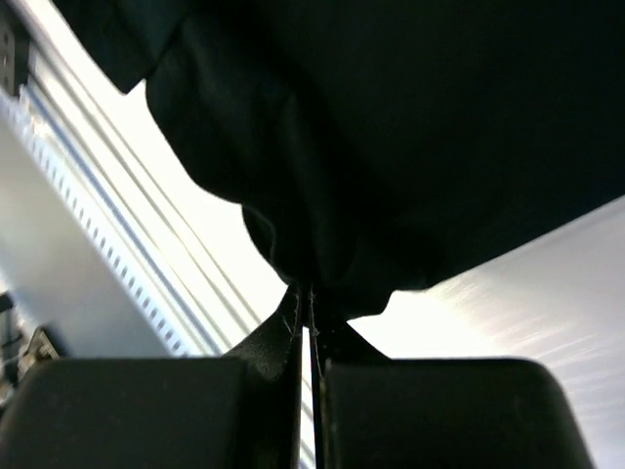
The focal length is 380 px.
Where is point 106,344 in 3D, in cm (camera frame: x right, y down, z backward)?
(-22.6, 12.0, -41.9)

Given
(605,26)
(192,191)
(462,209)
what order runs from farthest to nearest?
1. (192,191)
2. (462,209)
3. (605,26)

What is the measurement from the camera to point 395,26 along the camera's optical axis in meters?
0.132

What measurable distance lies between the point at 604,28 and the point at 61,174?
0.372m

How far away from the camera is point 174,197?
24.6 cm

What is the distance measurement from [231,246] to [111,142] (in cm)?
12.2

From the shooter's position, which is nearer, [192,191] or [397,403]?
[397,403]

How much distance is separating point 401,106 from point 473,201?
0.146ft

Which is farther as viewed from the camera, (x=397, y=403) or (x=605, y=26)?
(x=605, y=26)

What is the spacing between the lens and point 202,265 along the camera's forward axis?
0.837ft

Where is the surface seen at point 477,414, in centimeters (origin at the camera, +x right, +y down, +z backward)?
(1.4, 1.5, -3.1)

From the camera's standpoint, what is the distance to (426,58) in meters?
0.131

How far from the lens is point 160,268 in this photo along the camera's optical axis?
287mm

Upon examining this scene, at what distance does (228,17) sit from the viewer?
164 millimetres

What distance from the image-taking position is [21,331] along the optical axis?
63.8cm

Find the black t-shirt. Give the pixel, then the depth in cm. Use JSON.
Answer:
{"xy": [410, 127], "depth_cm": 14.4}

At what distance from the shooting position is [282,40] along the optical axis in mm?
158

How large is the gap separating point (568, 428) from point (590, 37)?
0.384 feet
